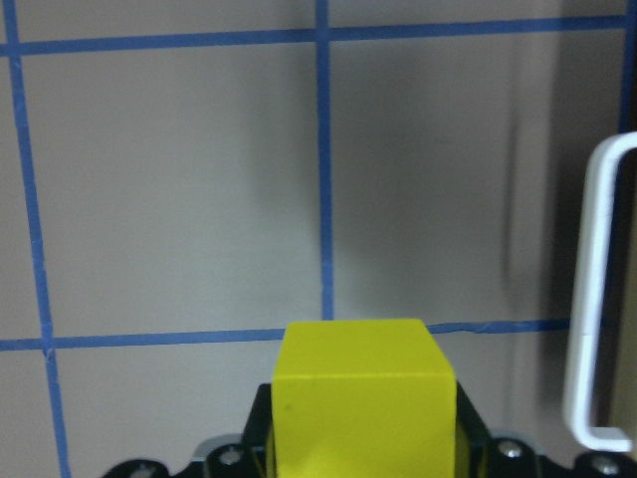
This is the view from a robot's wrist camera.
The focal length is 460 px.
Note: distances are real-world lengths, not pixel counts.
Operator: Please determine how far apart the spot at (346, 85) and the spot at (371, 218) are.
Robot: 10.8 cm
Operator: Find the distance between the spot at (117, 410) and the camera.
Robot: 40.3 cm
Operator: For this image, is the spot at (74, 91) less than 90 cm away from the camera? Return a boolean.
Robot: true
